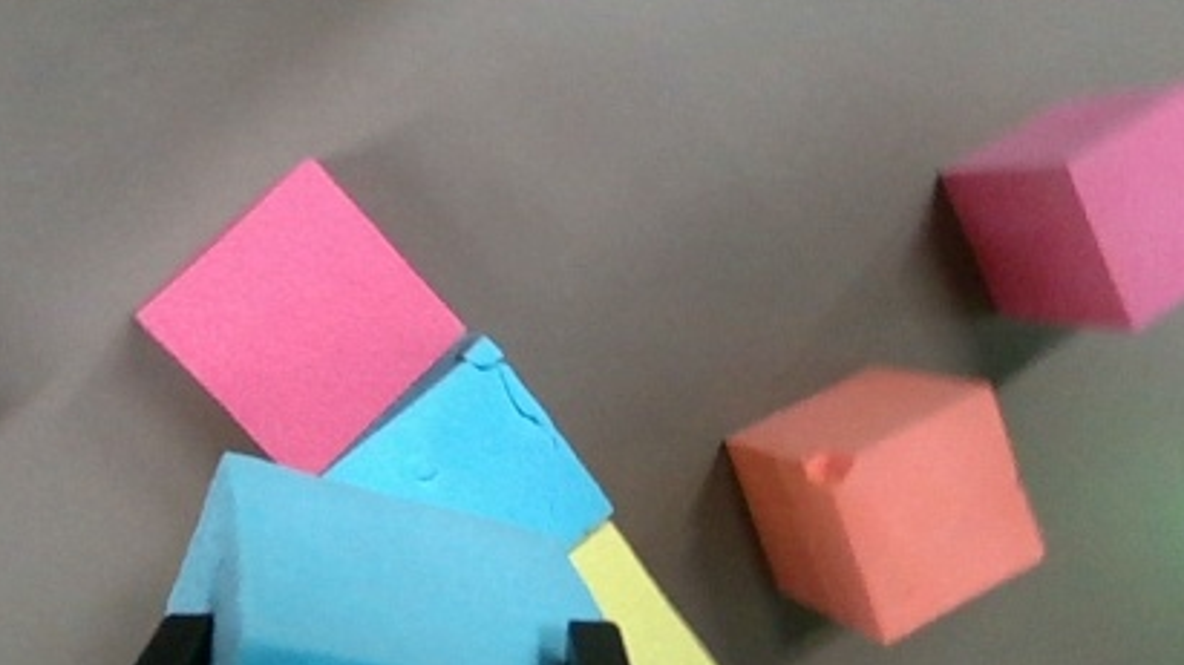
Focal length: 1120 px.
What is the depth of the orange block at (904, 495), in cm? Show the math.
Physical size ~ 8.3 cm
Opposite edges: (768, 552), (1010, 451)
Size in the image = sqrt((1010 - 768)**2 + (552 - 451)**2) = 262 px
Depth = focal length * physical size / size in the image = 1120 * 8.3 / 262 = 35.5 cm
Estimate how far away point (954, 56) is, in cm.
39.8
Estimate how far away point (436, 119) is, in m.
0.349
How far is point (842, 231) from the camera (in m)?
0.388
